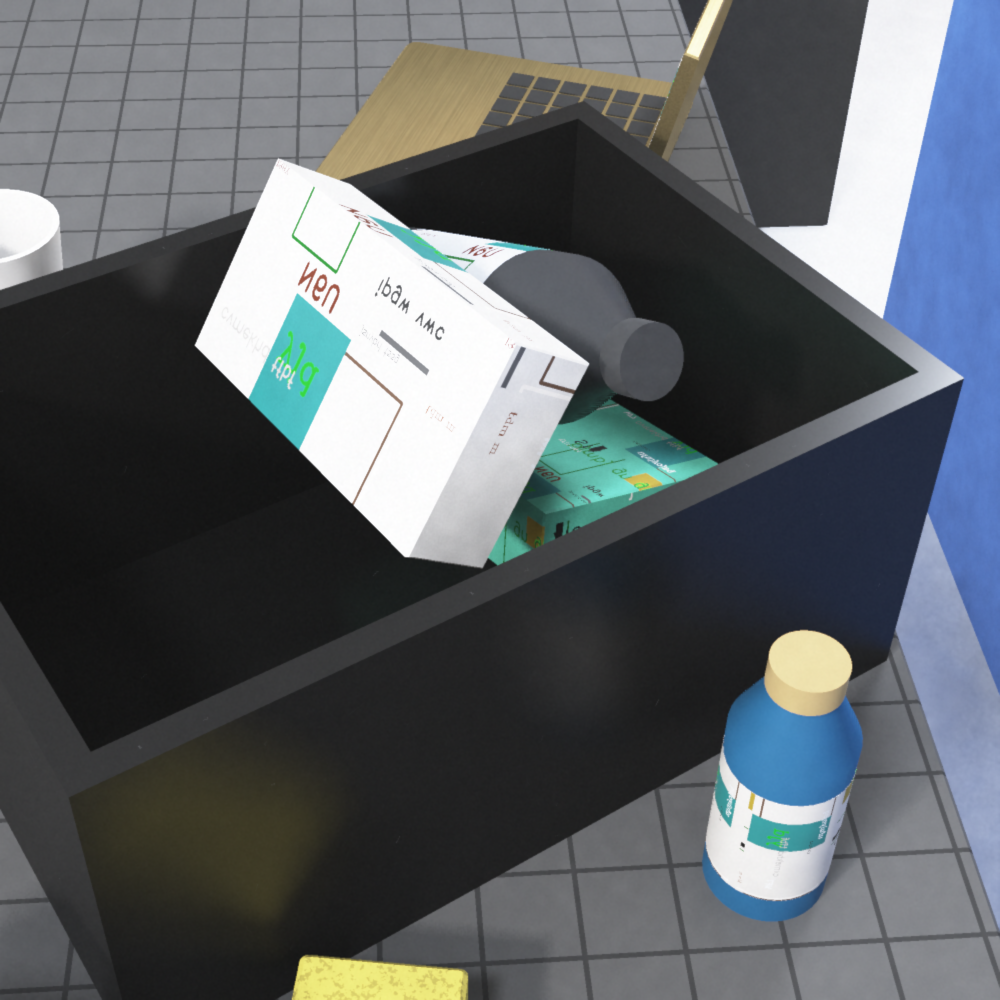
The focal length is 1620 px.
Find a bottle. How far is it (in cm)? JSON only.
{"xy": [783, 781], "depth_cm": 59.9}
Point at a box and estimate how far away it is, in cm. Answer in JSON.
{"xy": [388, 366], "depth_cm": 61.9}
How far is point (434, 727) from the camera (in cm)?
58.1
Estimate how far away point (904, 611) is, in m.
1.625
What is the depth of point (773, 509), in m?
0.626
